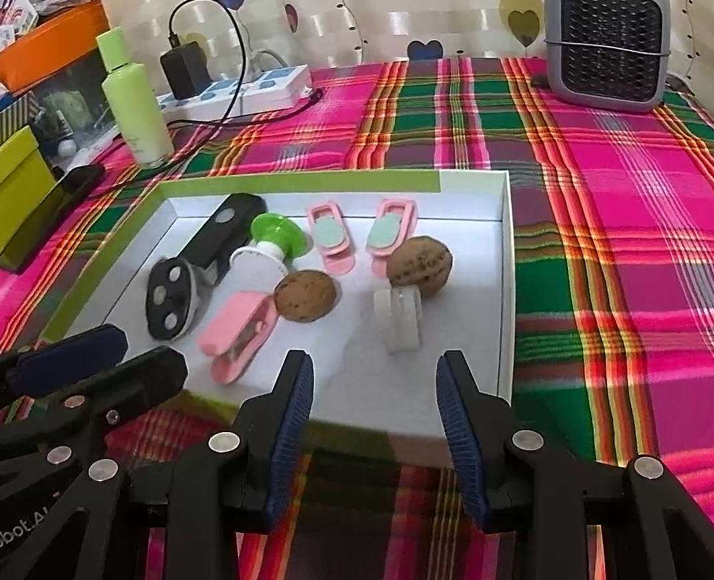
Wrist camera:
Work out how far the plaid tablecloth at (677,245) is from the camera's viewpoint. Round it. about 0.19 metres
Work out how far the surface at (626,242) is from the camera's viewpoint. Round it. about 0.20 metres
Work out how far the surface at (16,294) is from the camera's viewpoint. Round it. about 0.29 metres
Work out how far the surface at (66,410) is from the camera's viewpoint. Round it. about 0.09 metres
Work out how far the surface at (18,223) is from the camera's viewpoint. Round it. about 0.38 metres
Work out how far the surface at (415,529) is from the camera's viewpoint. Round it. about 0.13 metres
